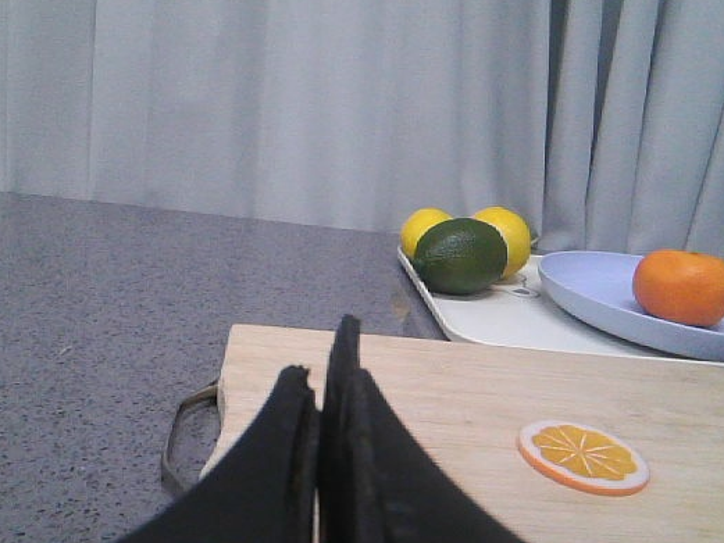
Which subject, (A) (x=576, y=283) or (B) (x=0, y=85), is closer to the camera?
(A) (x=576, y=283)

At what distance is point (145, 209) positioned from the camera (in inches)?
29.60

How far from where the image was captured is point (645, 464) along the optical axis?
32.0 centimetres

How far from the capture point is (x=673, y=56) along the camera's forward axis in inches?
30.39

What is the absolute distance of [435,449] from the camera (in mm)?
311

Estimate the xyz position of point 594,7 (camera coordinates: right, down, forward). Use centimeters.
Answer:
(24.5, -27.9, 73.3)

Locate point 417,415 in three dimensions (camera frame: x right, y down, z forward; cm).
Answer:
(2.7, 7.1, 33.9)

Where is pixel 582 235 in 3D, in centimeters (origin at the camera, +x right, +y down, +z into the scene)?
(26.4, -4.3, 83.0)

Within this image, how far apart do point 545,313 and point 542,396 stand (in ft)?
0.65

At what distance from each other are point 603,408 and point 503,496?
0.12 m

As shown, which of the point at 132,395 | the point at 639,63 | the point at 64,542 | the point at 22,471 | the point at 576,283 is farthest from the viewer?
the point at 639,63

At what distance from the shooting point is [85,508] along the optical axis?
0.856ft

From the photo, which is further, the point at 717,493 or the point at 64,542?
the point at 717,493

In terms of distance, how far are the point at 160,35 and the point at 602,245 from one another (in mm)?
559

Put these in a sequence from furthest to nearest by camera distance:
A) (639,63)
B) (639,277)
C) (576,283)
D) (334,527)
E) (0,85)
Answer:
(639,63) → (0,85) → (576,283) → (639,277) → (334,527)

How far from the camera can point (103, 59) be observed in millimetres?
706

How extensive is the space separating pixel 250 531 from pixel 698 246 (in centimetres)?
88.1

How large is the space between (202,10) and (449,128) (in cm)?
29.5

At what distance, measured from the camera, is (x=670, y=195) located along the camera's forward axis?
2.695ft

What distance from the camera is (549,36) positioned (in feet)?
2.42

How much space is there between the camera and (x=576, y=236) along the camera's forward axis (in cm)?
82.7

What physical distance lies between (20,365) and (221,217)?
41.7 cm

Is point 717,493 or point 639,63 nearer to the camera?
point 717,493
